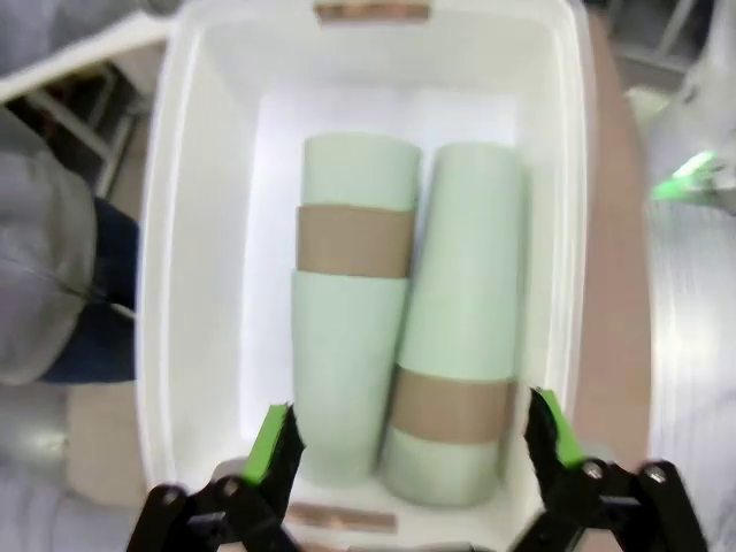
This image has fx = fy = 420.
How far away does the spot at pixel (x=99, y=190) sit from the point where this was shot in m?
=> 1.67 metres.
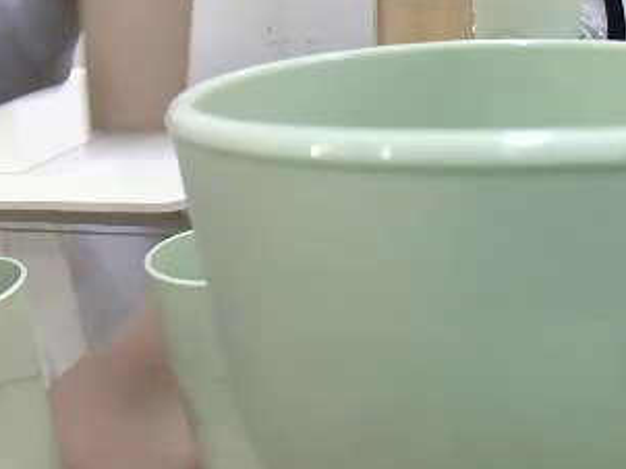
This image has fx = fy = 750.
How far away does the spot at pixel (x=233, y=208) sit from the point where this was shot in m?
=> 0.07 metres.
